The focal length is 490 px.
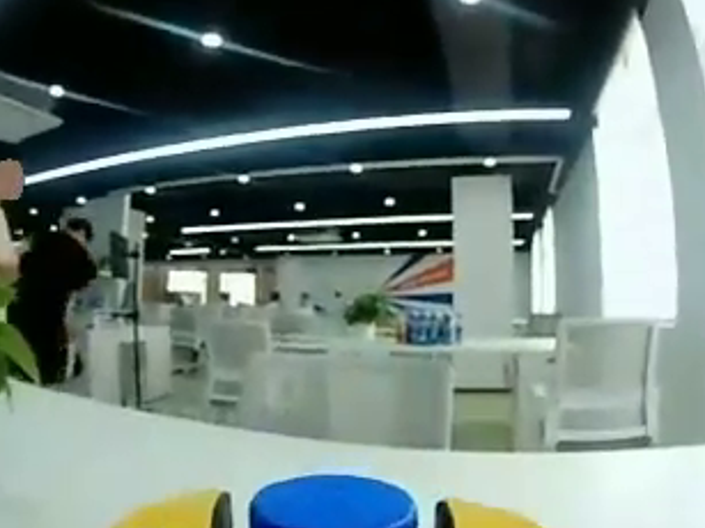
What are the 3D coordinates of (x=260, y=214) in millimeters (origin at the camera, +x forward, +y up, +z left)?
(4903, 506, 938)

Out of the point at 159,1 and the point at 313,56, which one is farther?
the point at 313,56

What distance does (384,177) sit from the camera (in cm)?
497.2

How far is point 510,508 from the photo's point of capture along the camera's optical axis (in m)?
0.538

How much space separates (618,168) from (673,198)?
3.583 feet

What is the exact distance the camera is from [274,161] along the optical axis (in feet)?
15.269

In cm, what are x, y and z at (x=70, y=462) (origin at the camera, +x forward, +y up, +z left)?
(61.4, -30.9, 43.4)

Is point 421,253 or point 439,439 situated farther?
point 421,253

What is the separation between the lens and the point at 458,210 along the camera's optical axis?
16.065 ft

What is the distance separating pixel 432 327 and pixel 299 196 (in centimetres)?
249.1

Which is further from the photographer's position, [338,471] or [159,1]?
[159,1]

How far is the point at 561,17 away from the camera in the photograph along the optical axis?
2.643 m

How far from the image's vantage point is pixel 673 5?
5.871ft

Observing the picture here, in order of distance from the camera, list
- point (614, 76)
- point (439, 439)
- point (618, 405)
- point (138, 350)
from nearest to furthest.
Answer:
point (439, 439), point (618, 405), point (614, 76), point (138, 350)

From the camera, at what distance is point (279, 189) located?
4.960 meters

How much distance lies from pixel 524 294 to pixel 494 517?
214.39 inches

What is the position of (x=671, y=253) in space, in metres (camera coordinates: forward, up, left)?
(2.140, 0.053, -1.664)

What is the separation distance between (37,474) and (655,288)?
2819mm

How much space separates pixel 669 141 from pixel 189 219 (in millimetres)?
4365

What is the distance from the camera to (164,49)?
2.912 m

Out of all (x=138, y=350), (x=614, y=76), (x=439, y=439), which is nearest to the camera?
(x=439, y=439)

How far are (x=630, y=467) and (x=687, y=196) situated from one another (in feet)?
6.081

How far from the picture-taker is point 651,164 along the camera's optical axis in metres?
2.432
